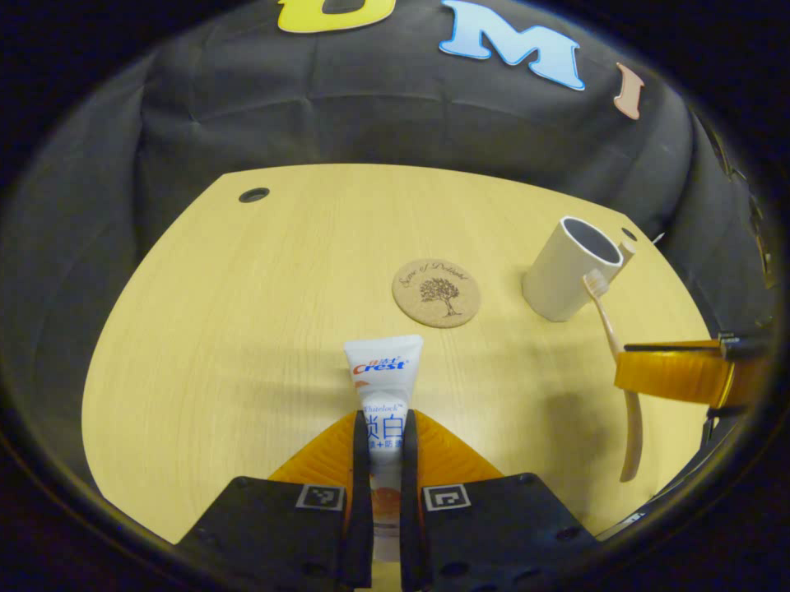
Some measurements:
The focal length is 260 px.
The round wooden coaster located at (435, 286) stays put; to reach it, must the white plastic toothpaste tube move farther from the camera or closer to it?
farther
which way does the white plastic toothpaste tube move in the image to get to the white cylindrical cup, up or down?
up
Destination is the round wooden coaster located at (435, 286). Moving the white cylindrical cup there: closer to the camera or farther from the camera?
farther
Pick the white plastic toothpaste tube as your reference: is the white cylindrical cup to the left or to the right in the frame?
right
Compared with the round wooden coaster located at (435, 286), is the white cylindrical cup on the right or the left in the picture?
right
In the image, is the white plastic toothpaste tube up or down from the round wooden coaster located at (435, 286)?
down
